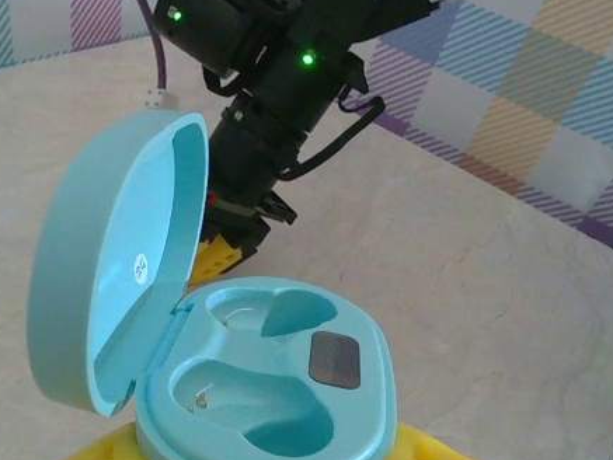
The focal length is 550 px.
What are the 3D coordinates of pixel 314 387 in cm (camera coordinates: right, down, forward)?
(0.1, 2.4, 8.5)

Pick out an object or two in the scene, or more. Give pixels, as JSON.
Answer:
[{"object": "charging case", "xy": [268, 439]}, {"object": "lid", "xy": [110, 275]}]

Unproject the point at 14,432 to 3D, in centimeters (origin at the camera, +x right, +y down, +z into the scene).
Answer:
(-16.8, 11.6, 29.8)

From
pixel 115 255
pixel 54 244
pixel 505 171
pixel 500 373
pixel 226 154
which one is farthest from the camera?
pixel 505 171

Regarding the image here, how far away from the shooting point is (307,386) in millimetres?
85

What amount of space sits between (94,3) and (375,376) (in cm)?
76.1

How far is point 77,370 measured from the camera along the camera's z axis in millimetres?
75

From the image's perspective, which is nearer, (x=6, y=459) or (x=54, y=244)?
(x=54, y=244)

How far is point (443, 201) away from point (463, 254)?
0.311 ft

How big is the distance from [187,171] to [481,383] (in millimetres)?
380

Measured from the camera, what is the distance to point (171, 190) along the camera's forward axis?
11.7cm

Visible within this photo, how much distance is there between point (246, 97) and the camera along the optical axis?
36.3 centimetres

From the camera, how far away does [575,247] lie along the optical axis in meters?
0.64

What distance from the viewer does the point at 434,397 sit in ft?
1.34

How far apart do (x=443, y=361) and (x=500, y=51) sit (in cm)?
44.8

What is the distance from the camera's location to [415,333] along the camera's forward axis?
45.6 centimetres

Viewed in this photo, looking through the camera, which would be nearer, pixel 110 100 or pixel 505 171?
pixel 110 100

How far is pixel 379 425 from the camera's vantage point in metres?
0.08
